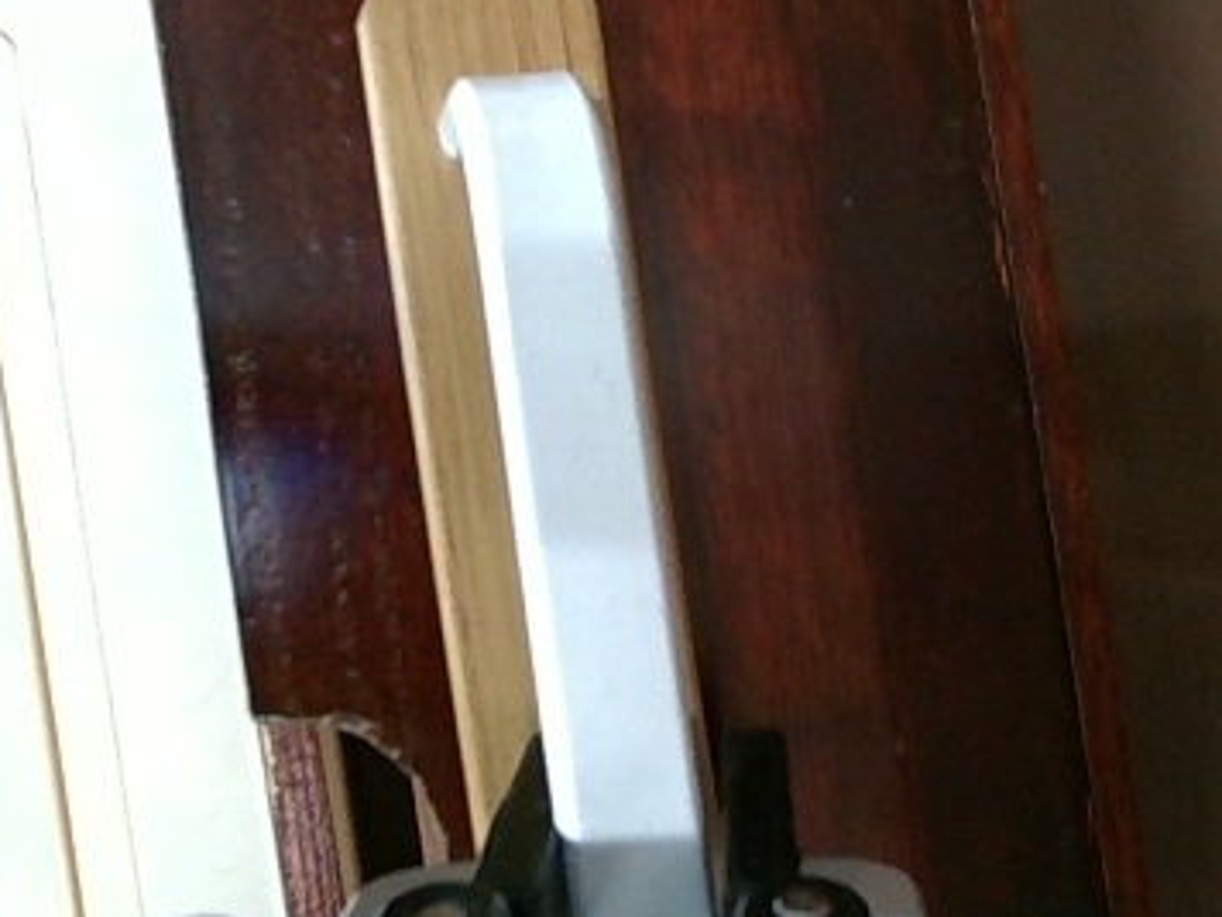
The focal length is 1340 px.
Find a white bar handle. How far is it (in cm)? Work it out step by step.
Pixel: (578, 503)
Opposite edges: (525, 605), (678, 581)
Span in the image = √((678 - 525)² + (605 - 581)²) = 155 px
Actual span ≈ 1.5 cm
Depth = focal length × actual span / span in the image = 1340 × 1.5 / 155 = 13.0 cm
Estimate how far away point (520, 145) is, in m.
0.133
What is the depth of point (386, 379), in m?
0.158
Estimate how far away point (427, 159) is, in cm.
15.3
